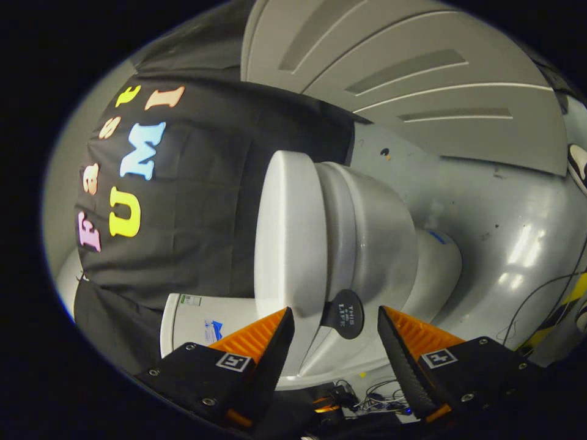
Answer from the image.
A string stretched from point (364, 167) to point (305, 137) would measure 44.5 cm.
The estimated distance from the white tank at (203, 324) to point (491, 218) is 89.7 cm.
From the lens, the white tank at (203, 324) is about 42.7 cm away.
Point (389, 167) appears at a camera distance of 79.4 cm.
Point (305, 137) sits 113.4 cm from the camera.
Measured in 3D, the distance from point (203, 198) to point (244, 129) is 51.1 cm.
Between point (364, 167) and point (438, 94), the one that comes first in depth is point (438, 94).
